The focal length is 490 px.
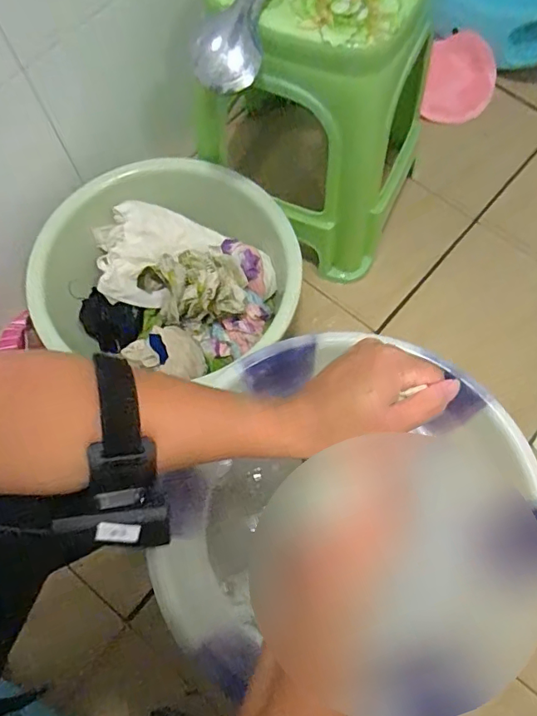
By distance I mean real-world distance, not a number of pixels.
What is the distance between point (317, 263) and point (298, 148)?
0.947ft

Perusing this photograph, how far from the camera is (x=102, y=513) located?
0.941 ft

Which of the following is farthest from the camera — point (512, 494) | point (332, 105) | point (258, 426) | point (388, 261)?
point (388, 261)

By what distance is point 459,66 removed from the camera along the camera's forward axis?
0.987m

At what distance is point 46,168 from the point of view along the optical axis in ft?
2.686

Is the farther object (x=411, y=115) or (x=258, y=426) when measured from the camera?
(x=411, y=115)

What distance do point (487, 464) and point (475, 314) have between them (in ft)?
1.059

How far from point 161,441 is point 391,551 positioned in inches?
16.92

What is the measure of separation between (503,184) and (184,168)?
56.2 cm

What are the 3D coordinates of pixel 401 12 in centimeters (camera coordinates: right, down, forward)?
(14.8, -36.6, 59.2)

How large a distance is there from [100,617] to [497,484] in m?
0.562

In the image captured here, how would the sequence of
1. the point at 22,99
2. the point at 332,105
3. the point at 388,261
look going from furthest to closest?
the point at 388,261, the point at 22,99, the point at 332,105

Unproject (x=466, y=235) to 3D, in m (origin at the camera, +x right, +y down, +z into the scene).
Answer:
(0.343, -0.199, 0.868)

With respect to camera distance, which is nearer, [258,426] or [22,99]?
[258,426]

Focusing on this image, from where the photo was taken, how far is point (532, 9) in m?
0.925

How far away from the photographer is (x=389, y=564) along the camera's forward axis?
0.588 metres

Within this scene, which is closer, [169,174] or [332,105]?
[332,105]

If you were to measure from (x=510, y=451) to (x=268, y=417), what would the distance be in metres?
0.402

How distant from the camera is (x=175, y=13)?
0.777 m

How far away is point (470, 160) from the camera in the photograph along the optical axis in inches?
36.60

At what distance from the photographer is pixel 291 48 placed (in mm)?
589

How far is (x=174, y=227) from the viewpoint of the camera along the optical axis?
2.557ft

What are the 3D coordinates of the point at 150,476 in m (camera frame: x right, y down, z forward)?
(-0.069, 0.073, 0.282)
